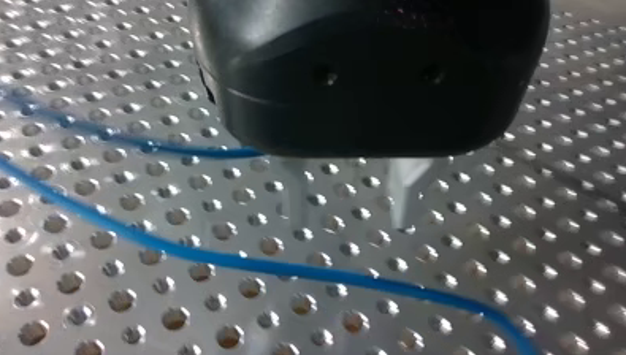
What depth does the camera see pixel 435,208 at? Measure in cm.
21.4
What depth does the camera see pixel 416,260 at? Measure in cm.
19.4
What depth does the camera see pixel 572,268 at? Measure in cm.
20.1
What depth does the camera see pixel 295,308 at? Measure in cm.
17.4
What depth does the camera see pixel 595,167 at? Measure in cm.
24.5
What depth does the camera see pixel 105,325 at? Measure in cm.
16.1
